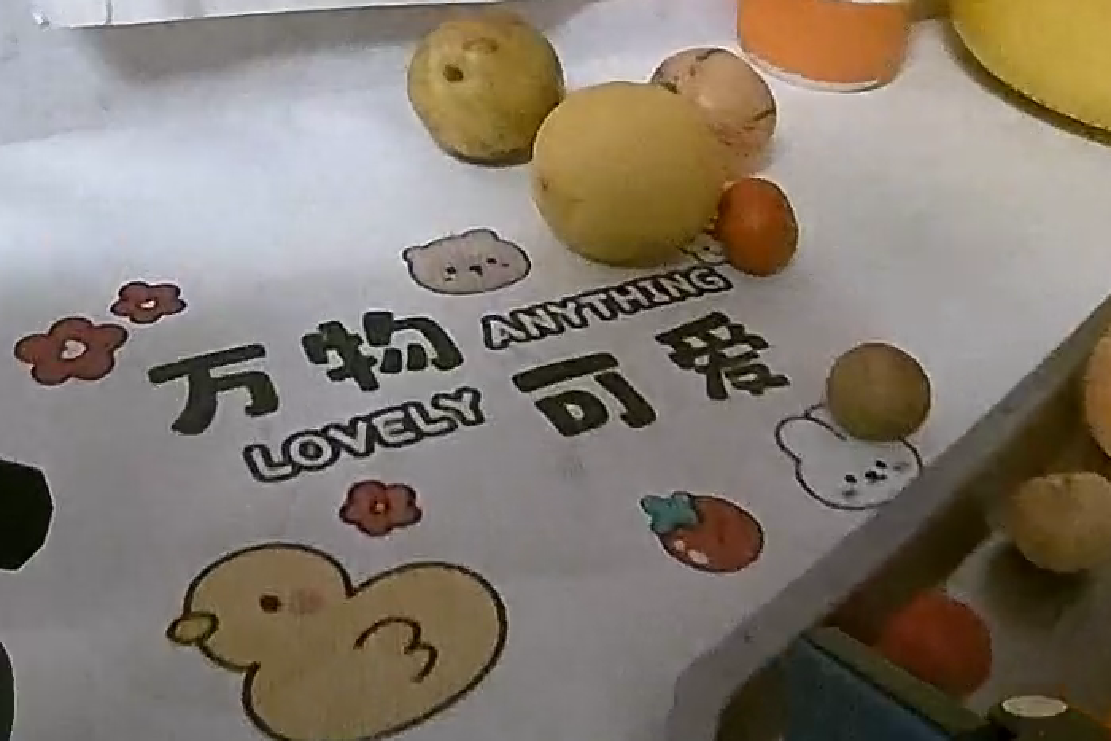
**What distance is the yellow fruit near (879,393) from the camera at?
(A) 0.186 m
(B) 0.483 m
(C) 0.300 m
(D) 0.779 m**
C

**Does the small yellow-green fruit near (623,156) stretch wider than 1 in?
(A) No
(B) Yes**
B

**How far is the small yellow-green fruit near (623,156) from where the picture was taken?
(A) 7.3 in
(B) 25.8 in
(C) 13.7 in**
C

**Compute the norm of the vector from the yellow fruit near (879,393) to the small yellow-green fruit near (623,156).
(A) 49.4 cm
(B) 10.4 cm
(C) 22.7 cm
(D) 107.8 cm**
B

